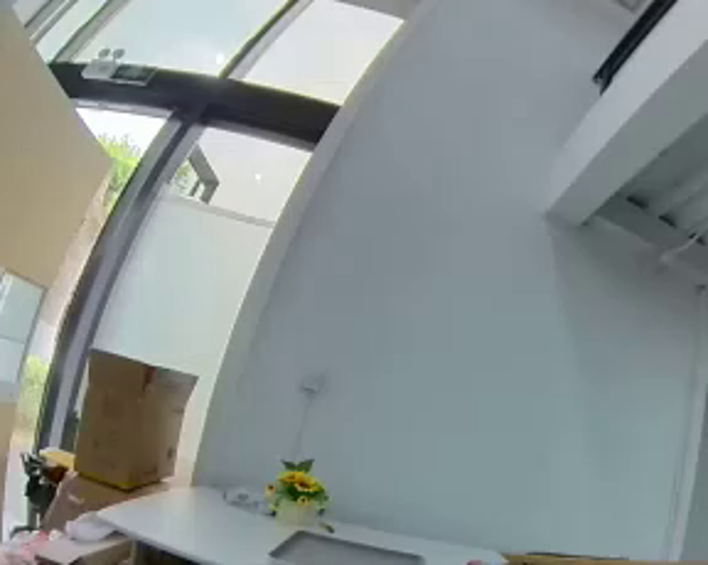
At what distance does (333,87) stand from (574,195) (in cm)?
172.3

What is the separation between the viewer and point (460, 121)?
198.2cm

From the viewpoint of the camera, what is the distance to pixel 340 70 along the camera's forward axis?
2615mm

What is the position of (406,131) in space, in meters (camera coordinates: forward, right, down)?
(1.960, 0.229, -0.778)

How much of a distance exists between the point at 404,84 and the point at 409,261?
1074 mm

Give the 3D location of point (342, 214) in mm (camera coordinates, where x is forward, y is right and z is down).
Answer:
(1802, -54, -303)

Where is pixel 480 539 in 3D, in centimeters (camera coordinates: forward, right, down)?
(123.6, 45.0, 105.7)

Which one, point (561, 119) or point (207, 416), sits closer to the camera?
point (207, 416)

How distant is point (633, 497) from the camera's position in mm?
1223

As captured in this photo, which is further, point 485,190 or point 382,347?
point 485,190

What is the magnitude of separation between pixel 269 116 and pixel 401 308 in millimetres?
1495

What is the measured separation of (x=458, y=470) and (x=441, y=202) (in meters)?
1.238

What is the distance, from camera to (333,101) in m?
2.485

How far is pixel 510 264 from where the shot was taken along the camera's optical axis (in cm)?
167.9

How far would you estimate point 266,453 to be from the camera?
1.458m

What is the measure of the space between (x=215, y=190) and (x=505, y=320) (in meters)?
1.917

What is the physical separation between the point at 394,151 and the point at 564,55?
1531 mm

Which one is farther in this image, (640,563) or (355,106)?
(355,106)

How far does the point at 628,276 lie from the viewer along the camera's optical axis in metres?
1.647

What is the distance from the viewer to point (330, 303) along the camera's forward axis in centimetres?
165.5

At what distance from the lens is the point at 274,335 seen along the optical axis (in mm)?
1624
